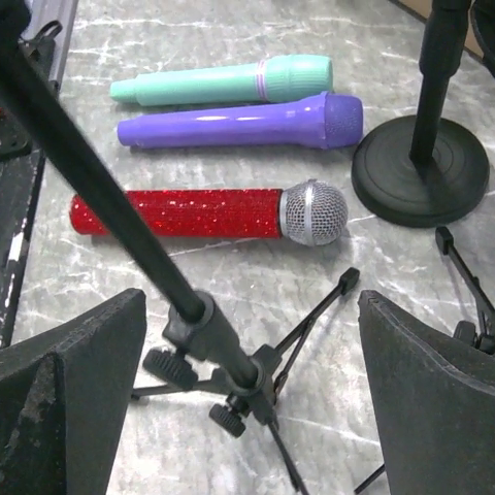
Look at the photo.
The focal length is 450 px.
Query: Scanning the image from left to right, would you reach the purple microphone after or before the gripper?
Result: after
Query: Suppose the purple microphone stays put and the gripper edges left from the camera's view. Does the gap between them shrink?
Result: no
